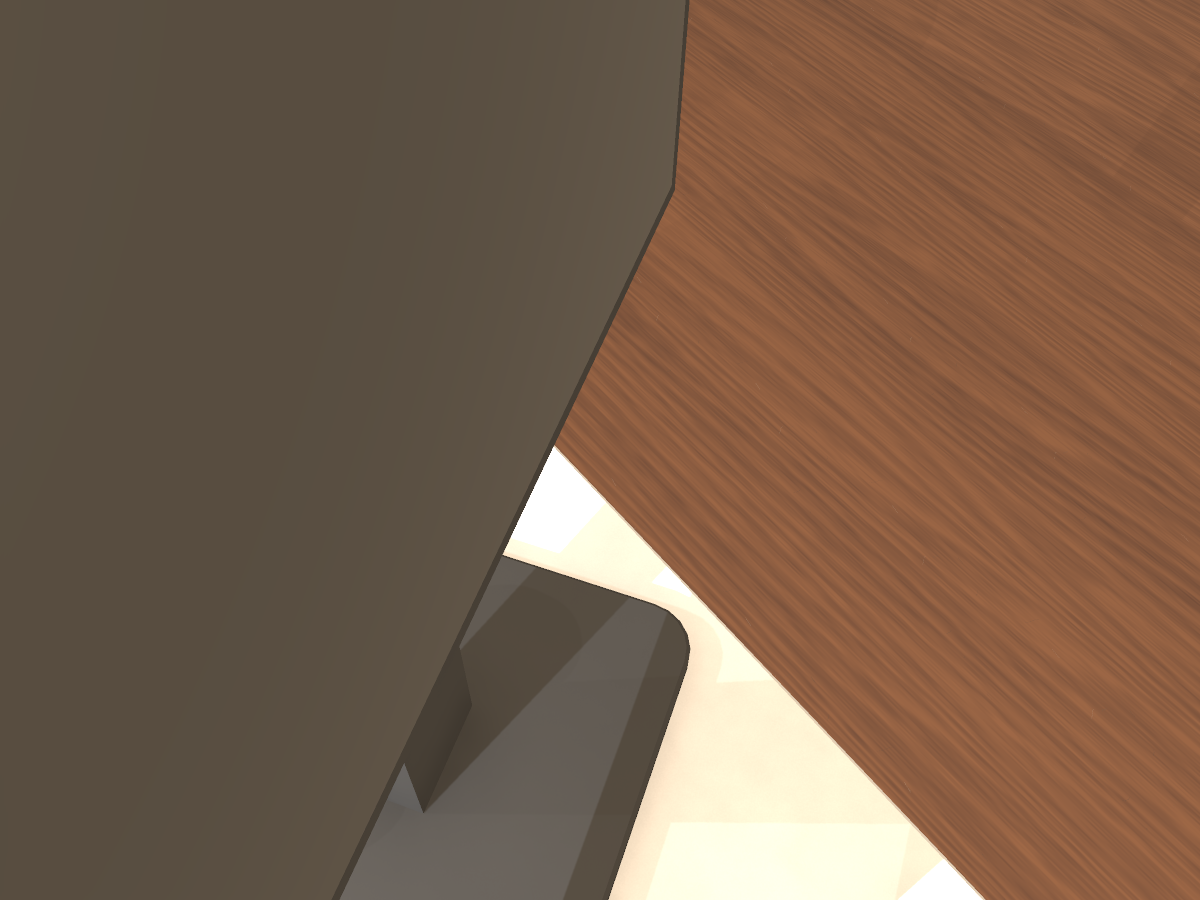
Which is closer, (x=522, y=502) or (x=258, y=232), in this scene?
(x=258, y=232)

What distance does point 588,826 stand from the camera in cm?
51.1

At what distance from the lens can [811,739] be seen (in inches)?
21.47

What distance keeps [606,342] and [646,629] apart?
1.046m

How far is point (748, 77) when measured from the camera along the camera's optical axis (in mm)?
1929

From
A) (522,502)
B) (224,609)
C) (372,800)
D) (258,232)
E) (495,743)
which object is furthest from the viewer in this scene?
(495,743)

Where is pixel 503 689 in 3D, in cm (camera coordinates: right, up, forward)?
(-4.7, -11.6, 54.9)

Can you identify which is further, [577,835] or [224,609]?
[577,835]

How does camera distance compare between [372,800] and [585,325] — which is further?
[585,325]

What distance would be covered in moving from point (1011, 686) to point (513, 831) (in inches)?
36.95

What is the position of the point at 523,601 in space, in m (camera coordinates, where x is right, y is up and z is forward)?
(-0.039, -0.077, 0.576)

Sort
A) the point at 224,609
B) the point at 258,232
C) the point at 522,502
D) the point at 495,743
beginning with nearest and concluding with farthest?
the point at 258,232 < the point at 224,609 < the point at 522,502 < the point at 495,743

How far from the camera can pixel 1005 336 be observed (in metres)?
1.597

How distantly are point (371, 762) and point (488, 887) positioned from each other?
0.141m

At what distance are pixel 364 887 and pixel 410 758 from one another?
73 millimetres

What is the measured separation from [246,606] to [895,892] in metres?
0.360

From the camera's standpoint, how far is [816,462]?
1471 mm

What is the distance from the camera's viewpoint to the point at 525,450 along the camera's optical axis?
0.464 metres

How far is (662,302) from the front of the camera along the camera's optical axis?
5.348 feet

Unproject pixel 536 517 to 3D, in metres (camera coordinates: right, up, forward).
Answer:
(-0.034, -0.037, 0.617)

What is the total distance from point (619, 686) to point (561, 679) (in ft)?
0.093

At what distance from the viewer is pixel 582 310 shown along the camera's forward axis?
1.601ft

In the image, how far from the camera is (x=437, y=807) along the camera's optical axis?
515 mm
